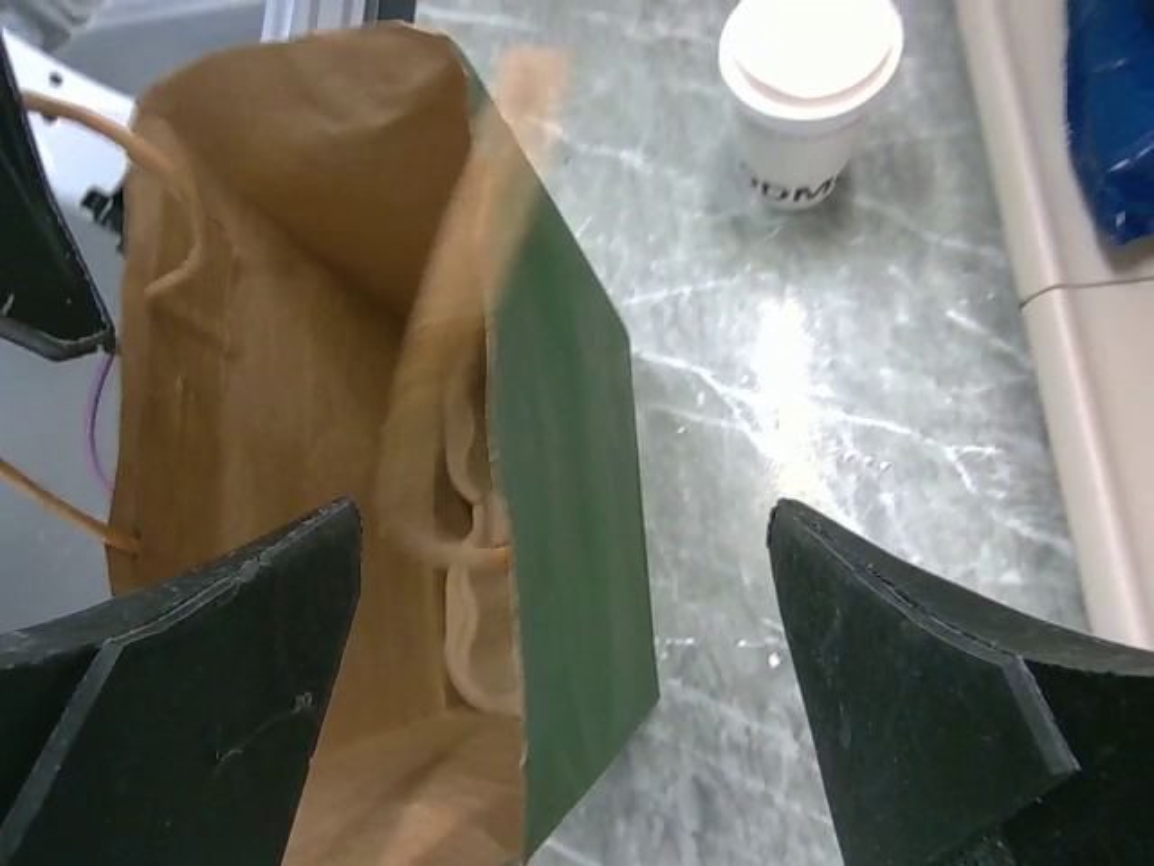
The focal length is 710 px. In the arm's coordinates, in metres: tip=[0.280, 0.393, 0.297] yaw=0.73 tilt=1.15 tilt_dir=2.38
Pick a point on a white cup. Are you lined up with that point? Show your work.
White cup: at (806, 64)
Going straight down, the gripper lands at: (668, 587)
Gap right in the image ≈ 0.084 m
Gap up in the image ≈ 0.243 m
Image right, in the arm's axes = (cos(yaw), sin(yaw)) = (cos(0.73), sin(0.73)) = (0.745, 0.667)
Image up, in the arm's axes = (-sin(yaw), cos(yaw)) = (-0.667, 0.745)
Move = gap right × image right + gap up × image up = 0.084 × (0.745, 0.667) + 0.243 × (-0.667, 0.745) = (-0.100, 0.237) m
New position = tip + move = (0.280, 0.393) + (-0.100, 0.237) = (0.180, 0.630) m
Distance to move = √((-0.100)² + 0.237²) = 0.257 m
Lined up (within 0.02 m)? 0.257 ≥ 0.02, so no
